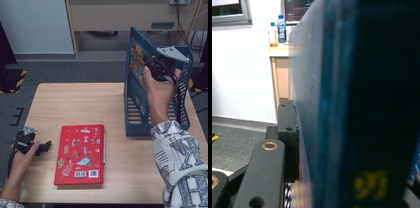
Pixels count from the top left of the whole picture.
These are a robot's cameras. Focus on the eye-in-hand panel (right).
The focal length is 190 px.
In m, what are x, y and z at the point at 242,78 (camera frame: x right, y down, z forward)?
(-0.608, -0.214, 1.490)

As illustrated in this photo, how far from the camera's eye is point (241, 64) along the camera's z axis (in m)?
1.43

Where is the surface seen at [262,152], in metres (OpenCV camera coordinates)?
(-0.021, 0.019, 0.071)

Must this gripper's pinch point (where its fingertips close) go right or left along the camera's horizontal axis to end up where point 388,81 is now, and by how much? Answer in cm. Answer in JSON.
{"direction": "right", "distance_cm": 2.4}

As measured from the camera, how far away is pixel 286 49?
4.407ft

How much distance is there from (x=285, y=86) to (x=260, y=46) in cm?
37.1

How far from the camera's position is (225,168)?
48.42 inches

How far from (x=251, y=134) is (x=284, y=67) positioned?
2.178 feet

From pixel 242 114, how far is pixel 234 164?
52.7cm

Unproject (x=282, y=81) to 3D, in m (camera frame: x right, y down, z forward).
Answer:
(-0.268, -0.176, 1.479)

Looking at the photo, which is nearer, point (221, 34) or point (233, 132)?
point (221, 34)

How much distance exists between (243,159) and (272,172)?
1.41 metres

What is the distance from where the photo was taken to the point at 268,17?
1.26 metres

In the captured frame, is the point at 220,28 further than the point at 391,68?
Yes

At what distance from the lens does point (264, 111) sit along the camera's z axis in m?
1.61

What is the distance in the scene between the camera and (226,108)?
1.66m

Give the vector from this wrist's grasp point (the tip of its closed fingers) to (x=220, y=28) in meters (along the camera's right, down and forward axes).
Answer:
(-0.710, -0.584, 1.206)

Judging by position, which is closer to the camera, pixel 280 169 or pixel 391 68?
pixel 391 68

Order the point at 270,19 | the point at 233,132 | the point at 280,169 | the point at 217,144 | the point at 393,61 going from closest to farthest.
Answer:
1. the point at 393,61
2. the point at 280,169
3. the point at 270,19
4. the point at 217,144
5. the point at 233,132

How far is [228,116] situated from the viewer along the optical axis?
1.71m

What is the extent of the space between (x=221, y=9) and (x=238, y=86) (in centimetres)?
60.7

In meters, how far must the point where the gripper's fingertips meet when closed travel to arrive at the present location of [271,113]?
1.55

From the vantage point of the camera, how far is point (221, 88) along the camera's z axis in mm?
1569

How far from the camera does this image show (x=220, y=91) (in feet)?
5.20

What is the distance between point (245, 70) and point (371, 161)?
1.55m

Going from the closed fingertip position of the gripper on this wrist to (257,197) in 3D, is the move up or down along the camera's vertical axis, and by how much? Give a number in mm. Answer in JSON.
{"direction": "down", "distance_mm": 18}

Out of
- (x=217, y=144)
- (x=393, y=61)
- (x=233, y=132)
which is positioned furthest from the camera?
(x=233, y=132)
